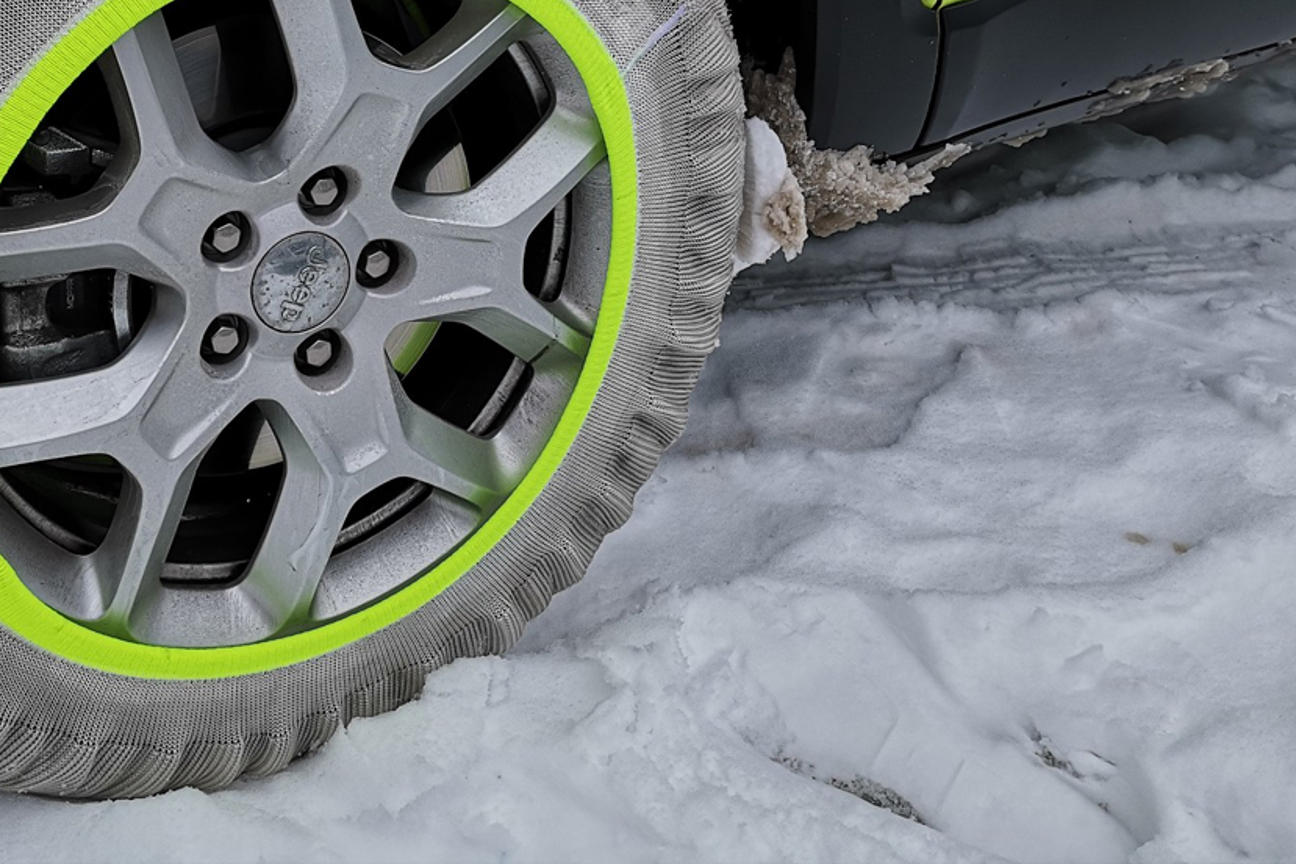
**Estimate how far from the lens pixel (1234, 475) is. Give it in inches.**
About 63.0 in.

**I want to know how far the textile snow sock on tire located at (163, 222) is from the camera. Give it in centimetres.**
Its depth is about 118.3 cm.

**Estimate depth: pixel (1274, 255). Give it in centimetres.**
It's roughly 200.1 cm from the lens.

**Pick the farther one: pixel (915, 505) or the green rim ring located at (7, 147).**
Pixel (915, 505) sits farther back.

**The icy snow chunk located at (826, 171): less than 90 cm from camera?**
no

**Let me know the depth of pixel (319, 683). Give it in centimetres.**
The depth is 129.9 cm.

